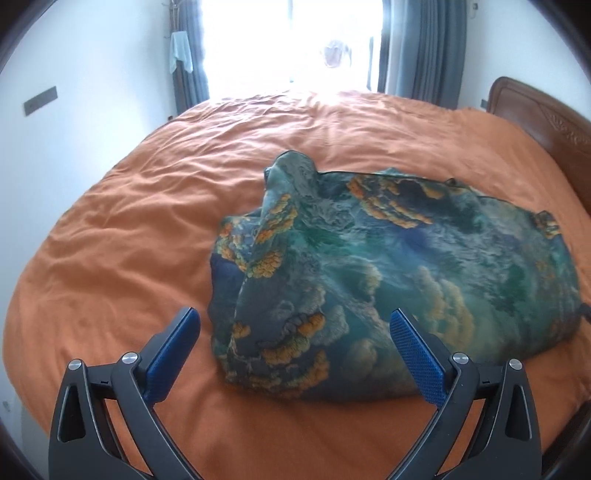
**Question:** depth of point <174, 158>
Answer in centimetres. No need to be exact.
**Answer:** 43

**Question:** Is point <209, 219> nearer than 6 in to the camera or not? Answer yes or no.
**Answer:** no

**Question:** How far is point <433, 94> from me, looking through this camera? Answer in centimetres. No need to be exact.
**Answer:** 160

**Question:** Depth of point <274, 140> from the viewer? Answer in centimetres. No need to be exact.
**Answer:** 47

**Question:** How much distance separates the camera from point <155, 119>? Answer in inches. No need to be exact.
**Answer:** 62

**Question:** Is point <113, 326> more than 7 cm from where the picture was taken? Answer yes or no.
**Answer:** yes

